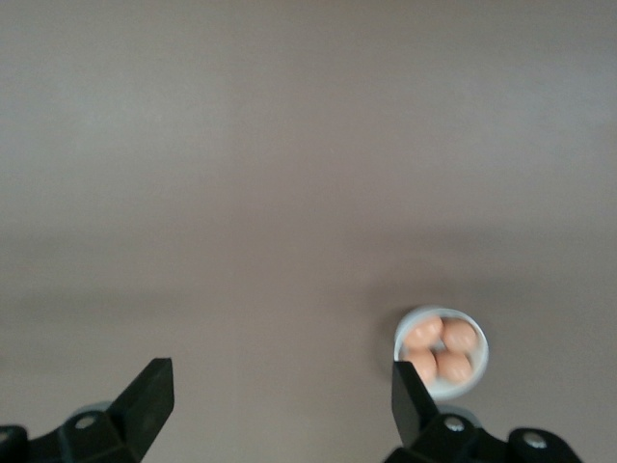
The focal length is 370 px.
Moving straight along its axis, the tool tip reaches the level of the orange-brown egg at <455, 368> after 0.292 metres.
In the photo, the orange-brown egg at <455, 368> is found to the right of the gripper.
